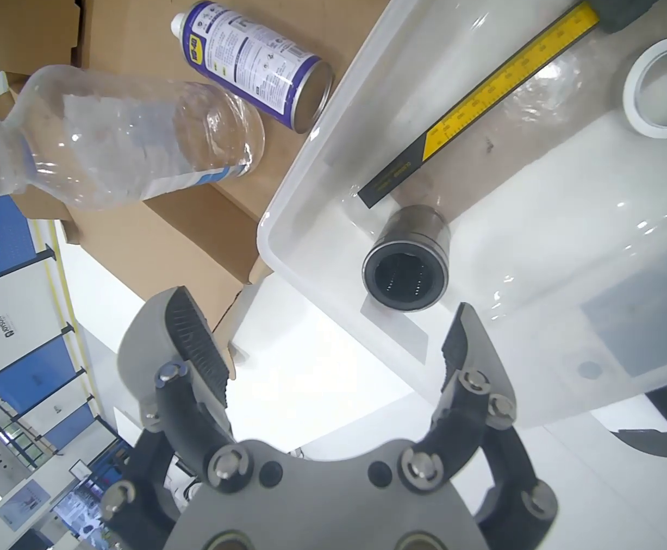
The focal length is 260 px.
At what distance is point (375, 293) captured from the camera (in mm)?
169

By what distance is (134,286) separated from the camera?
393 millimetres

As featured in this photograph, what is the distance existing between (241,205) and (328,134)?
0.559 ft

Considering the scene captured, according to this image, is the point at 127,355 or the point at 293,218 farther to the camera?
the point at 293,218

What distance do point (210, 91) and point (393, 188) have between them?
0.465ft

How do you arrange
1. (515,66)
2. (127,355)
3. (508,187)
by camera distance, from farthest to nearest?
(508,187), (515,66), (127,355)

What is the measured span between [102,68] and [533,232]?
1.349 ft

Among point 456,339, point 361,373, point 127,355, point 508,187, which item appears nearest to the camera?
point 127,355

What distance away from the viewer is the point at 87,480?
145.49 inches

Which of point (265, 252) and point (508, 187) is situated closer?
point (265, 252)

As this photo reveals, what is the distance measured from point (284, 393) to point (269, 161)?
0.34 meters

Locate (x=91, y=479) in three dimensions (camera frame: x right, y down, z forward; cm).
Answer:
(-413.1, 345.3, 373.6)

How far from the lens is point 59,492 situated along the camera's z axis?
346.1 centimetres

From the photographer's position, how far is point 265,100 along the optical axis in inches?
6.45

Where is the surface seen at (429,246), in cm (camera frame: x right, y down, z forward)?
(5.2, -1.5, 14.3)

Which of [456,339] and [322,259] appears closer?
[456,339]

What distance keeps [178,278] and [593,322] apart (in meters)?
0.39

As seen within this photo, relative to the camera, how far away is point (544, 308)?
8.00 inches

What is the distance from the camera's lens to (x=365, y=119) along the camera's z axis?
0.612ft

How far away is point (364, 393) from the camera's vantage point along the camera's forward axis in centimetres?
33.1

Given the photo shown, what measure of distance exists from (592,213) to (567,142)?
0.163 feet

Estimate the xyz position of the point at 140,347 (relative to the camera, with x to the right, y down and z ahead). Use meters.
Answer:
(-0.068, 0.025, 0.087)

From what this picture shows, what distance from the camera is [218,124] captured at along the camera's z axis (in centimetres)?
16.8
